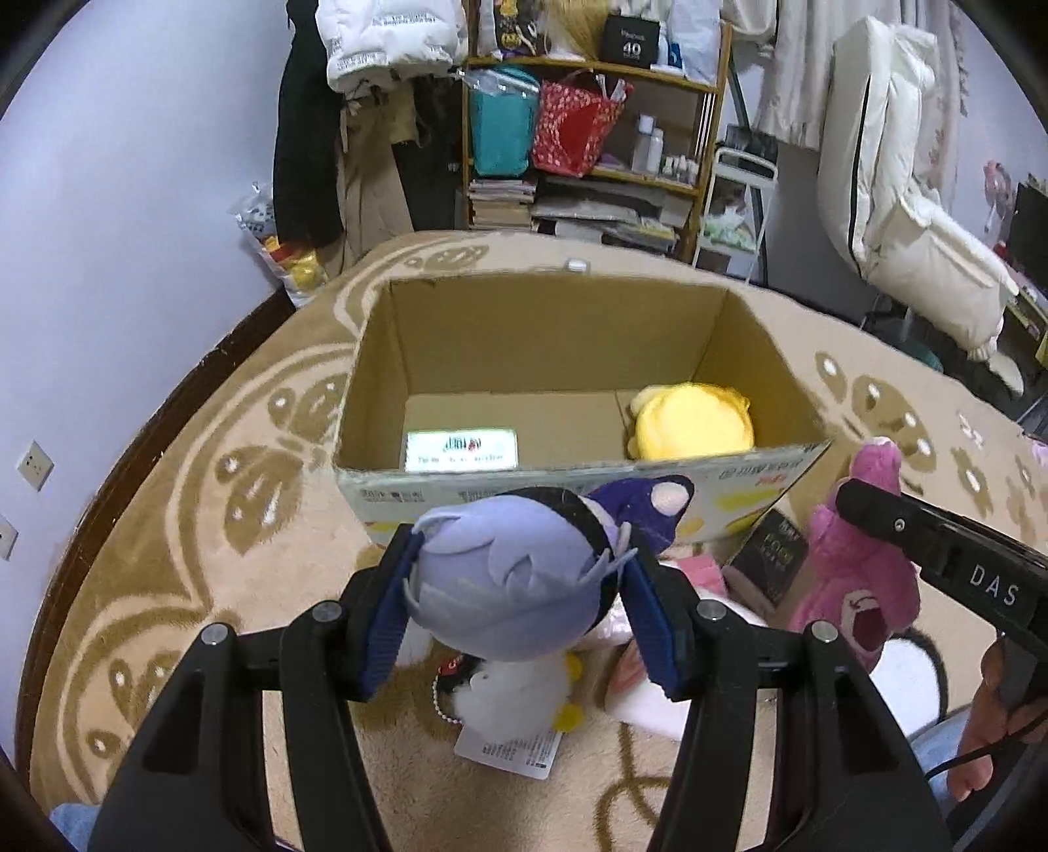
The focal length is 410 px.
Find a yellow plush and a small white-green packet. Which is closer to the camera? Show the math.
Yellow plush: at (692, 423), depth ≈ 26.3 cm
Small white-green packet: at (460, 451), depth ≈ 20.4 cm
Comparison: 20.4 < 26.3
Closer to the camera: small white-green packet
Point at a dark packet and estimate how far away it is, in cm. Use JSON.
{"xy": [773, 561], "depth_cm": 21.0}
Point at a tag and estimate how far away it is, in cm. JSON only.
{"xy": [526, 756], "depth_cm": 16.7}
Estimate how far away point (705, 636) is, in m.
0.067
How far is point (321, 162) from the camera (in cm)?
83.2
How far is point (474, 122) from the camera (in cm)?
91.1
